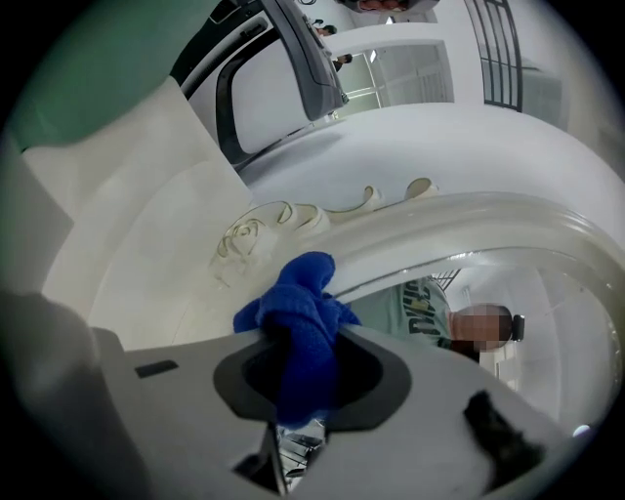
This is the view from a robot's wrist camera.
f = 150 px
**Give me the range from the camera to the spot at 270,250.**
Roughly 0.165 m.

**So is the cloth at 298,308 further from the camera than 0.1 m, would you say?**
No.

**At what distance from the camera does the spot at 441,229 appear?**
Roughly 0.089 m.

